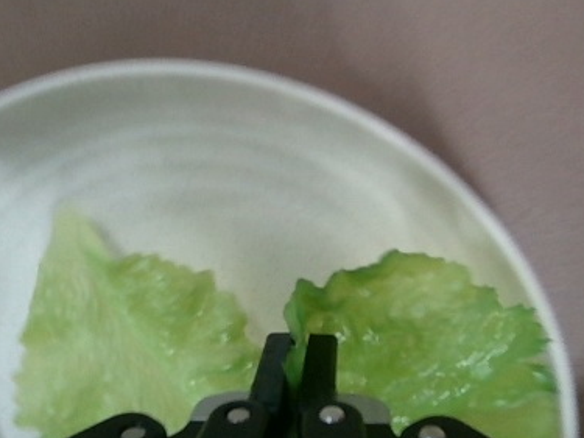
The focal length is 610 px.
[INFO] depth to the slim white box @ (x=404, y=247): Not visible
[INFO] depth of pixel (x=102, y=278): 19.7 cm
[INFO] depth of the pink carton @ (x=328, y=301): Can't see any pink carton
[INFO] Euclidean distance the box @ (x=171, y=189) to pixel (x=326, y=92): Not in the image
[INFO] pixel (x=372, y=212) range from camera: 18.3 cm
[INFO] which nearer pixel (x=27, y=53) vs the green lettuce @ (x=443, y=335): The green lettuce @ (x=443, y=335)
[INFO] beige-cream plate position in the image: (x=195, y=142)
